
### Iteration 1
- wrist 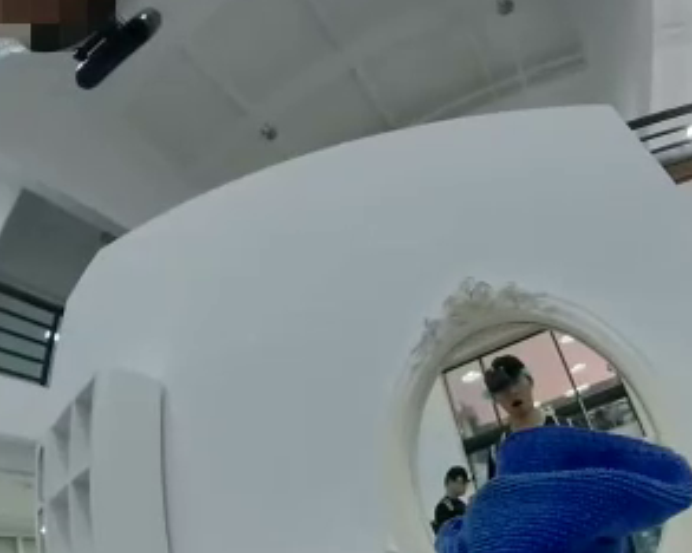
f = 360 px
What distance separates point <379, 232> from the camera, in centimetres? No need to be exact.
Roughly 100 centimetres.
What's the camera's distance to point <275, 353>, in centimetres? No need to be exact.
Roughly 103 centimetres.
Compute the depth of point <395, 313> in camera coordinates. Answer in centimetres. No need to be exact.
Roughly 83 centimetres.
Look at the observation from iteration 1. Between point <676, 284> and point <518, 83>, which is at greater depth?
Point <518, 83>.
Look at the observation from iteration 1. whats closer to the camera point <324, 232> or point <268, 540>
Point <268, 540>.

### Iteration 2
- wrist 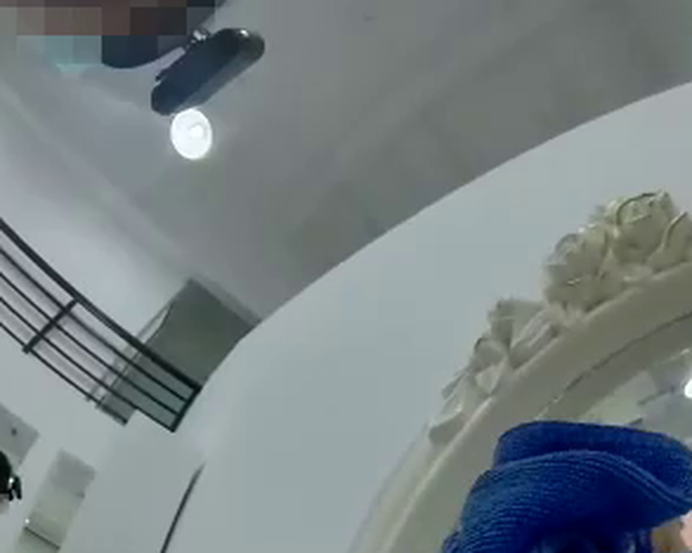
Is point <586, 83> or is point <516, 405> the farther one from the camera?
Point <586, 83>.
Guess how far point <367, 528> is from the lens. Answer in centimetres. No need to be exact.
Roughly 19 centimetres.
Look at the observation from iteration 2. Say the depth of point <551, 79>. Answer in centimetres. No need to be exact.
Roughly 293 centimetres.
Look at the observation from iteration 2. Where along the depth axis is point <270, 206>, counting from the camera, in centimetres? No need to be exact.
Roughly 428 centimetres.

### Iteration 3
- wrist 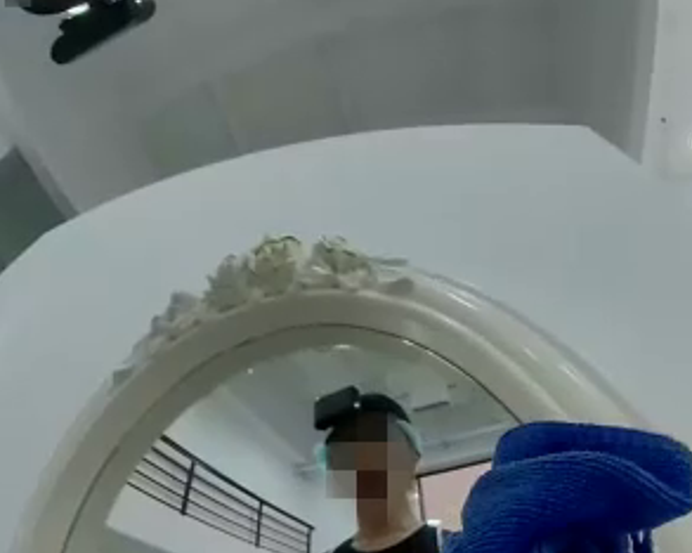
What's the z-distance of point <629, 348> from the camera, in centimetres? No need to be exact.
Roughly 19 centimetres.
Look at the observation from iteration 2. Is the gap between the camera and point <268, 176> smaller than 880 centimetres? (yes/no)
Yes.
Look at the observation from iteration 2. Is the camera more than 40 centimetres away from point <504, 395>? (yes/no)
No.
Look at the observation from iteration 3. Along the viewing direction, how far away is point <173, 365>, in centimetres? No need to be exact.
Roughly 35 centimetres.
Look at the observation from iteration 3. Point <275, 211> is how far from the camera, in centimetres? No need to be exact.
Roughly 64 centimetres.
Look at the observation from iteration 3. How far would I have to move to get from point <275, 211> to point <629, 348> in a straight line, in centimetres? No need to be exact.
Roughly 56 centimetres.
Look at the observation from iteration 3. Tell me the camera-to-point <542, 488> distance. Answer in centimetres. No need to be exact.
Roughly 7 centimetres.
